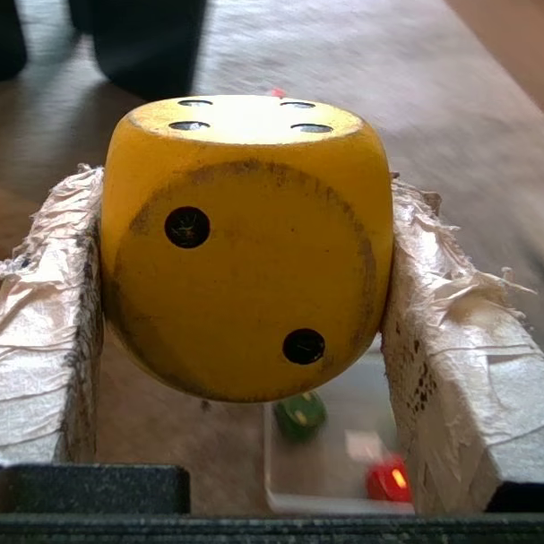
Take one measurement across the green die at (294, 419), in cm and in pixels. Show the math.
Physical size ≈ 6.4 cm
Opposite edges: (277, 426), (325, 409)
Apparent size = √((325 - 277)² + (426 - 409)²) = 51 px
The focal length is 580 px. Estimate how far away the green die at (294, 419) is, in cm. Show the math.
Depth = focal length × physical size / apparent size = 580 × 6.4 / 51 = 72.8 cm
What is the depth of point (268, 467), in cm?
69.5
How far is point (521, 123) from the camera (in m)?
1.112
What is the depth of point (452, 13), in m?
1.378
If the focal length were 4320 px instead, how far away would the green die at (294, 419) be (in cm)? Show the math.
Depth = focal length × physical size / apparent size = 4320 × 6.4 / 51 = 542.1 cm
